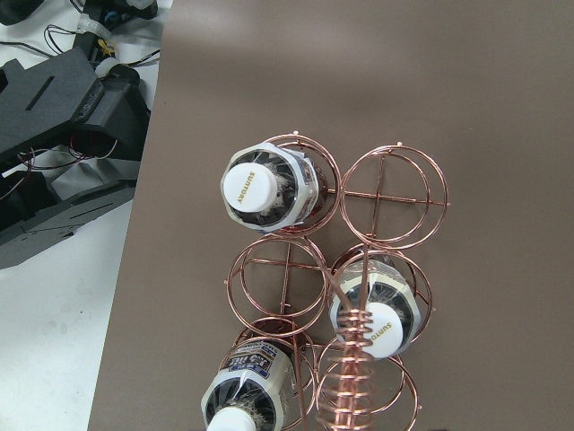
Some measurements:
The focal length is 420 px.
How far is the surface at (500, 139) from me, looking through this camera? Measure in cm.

44.0

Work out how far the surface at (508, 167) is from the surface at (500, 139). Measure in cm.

3.1

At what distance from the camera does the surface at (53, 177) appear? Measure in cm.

56.6

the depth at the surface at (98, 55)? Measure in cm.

54.1

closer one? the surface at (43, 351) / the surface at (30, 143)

surface at (30, 143)

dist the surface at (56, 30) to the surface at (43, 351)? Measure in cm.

44.8

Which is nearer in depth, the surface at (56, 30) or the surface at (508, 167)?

surface at (508, 167)

